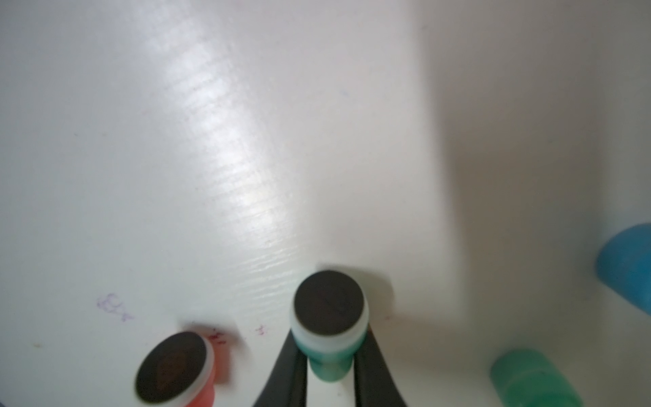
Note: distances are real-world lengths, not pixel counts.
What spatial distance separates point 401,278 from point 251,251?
0.193 feet

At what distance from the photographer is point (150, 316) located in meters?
0.098

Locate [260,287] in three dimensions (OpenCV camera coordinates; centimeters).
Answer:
(-2.9, 3.3, 9.2)

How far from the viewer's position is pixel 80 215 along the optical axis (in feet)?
0.270

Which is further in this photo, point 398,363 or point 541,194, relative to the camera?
point 398,363

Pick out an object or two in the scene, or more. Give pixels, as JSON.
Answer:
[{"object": "green stamp", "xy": [329, 317]}]

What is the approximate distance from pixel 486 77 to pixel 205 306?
126mm

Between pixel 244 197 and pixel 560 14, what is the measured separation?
0.103 meters

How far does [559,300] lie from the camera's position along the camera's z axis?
0.091m

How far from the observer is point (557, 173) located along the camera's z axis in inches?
2.94

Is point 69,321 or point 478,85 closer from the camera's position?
point 478,85

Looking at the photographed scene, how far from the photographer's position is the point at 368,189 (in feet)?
0.253

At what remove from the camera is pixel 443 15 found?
0.200 feet

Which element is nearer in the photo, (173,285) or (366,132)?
(366,132)

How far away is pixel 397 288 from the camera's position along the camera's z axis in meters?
0.091

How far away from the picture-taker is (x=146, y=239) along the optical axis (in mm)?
85

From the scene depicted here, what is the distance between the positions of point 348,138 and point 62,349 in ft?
0.517

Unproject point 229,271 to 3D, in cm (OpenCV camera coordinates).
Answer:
(-4.0, 2.6, 9.0)
